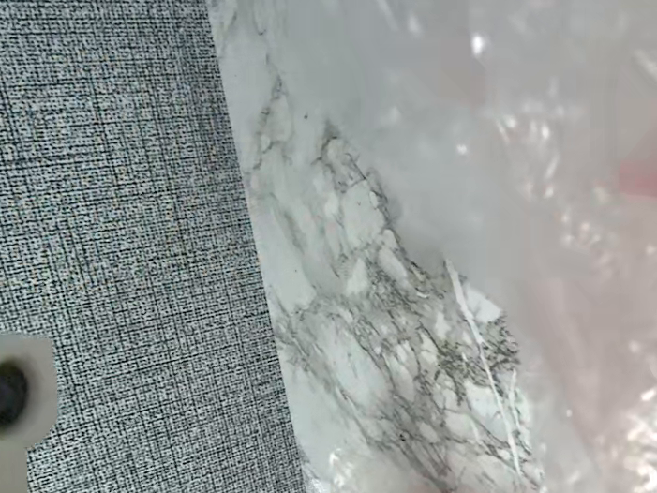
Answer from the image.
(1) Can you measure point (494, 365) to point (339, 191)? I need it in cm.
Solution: approximately 17.6cm
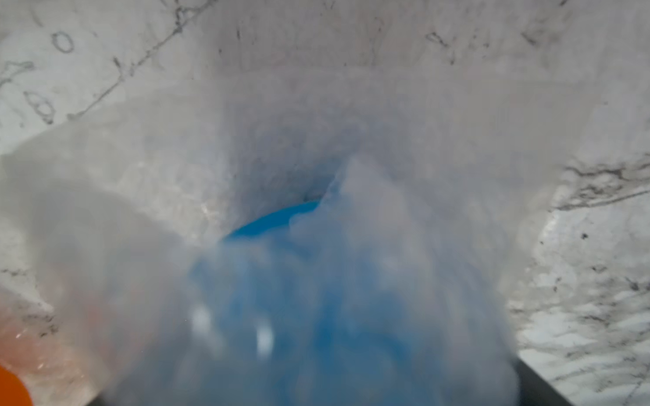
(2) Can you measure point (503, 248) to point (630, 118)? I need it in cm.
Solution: approximately 6.5cm
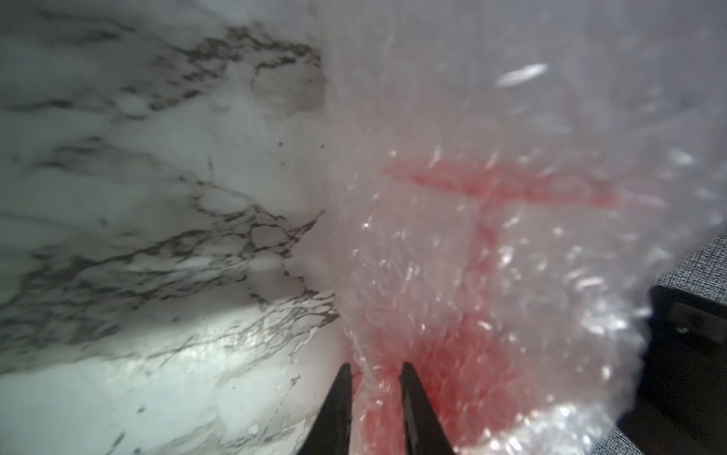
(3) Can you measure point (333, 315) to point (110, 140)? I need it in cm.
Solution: approximately 9.5cm
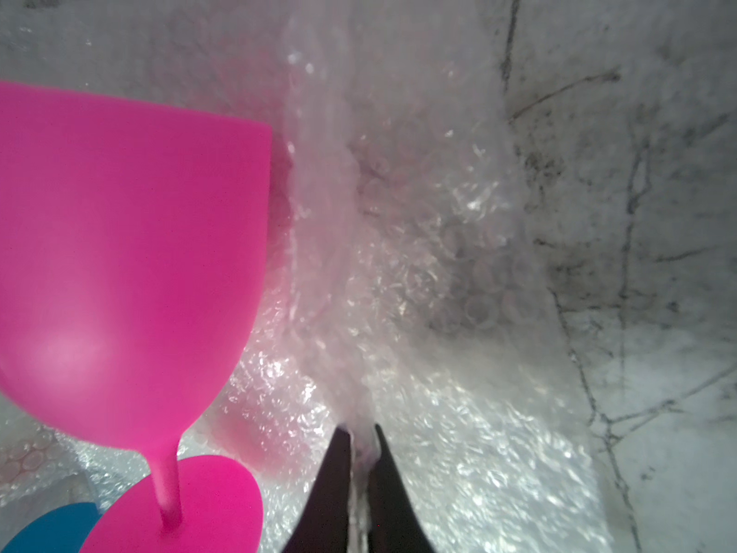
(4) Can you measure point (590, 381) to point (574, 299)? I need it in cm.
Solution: approximately 2.5cm
